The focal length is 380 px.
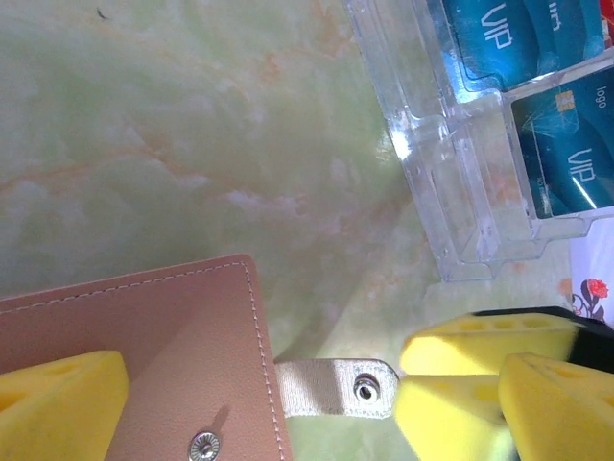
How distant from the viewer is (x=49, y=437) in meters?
0.067

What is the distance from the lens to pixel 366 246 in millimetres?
198

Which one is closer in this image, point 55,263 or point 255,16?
point 55,263

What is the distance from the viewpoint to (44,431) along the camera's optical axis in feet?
0.217

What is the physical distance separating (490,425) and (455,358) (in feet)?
0.190

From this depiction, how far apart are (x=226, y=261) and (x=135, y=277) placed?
2.7 cm

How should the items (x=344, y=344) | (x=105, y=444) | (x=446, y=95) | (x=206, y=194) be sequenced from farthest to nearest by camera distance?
(x=446, y=95) → (x=344, y=344) → (x=206, y=194) → (x=105, y=444)

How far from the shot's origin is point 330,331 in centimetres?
17.4

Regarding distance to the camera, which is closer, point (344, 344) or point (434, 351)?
point (434, 351)

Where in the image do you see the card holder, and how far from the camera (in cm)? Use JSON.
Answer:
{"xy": [163, 336], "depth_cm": 10.2}

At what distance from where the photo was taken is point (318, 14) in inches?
7.14

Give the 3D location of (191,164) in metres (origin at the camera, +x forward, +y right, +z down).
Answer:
(0.130, -0.040, -0.023)

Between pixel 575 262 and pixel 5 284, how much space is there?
0.657 meters

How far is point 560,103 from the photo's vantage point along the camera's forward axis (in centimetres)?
22.2

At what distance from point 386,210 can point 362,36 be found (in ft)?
0.316

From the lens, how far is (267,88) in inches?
6.12

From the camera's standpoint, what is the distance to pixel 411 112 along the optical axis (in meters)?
0.235

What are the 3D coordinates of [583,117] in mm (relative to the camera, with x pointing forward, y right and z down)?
(221, 164, -67)
